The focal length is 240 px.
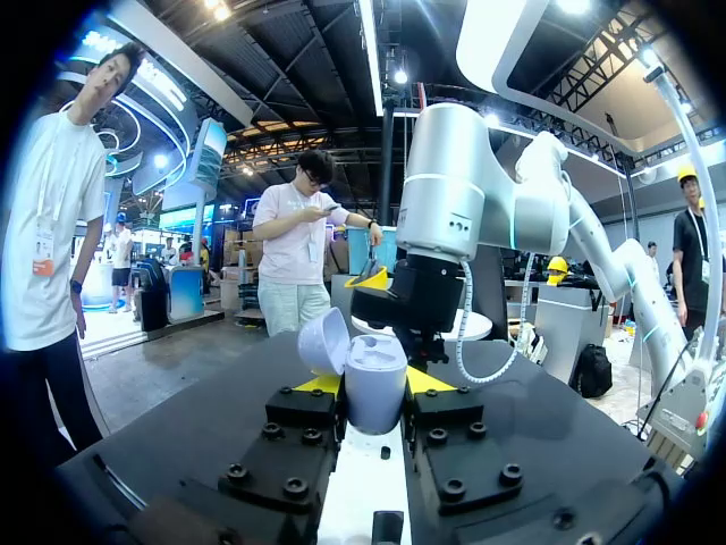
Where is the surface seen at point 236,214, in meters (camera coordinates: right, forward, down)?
(-3.564, 5.313, -1.659)

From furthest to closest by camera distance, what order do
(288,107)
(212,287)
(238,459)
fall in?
(212,287)
(288,107)
(238,459)

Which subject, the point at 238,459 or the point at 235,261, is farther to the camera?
the point at 235,261

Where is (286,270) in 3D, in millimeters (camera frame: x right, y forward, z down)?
(-416, 1086, -34)

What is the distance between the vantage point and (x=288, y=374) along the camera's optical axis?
0.400 meters

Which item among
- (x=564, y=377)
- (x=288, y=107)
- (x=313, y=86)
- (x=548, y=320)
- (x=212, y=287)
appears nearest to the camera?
(x=564, y=377)

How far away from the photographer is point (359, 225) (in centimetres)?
140.6

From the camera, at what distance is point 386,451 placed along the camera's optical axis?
0.656 ft

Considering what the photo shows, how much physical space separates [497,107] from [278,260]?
147.74 inches

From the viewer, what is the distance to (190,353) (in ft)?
5.642

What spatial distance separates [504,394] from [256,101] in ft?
18.221

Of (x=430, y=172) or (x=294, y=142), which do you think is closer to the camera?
(x=430, y=172)

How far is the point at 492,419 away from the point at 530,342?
47.49 inches

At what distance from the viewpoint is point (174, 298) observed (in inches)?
88.29

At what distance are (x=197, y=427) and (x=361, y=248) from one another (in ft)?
4.391

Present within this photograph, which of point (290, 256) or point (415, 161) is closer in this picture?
point (415, 161)

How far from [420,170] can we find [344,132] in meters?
5.423

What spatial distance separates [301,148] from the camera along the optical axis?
194.14 inches

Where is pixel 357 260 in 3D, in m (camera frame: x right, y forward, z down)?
(-0.100, 1.487, -0.108)

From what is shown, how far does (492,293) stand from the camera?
1.034m

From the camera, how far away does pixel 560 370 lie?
1.396 m

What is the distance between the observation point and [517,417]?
257 millimetres

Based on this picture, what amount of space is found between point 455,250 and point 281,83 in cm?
475.6
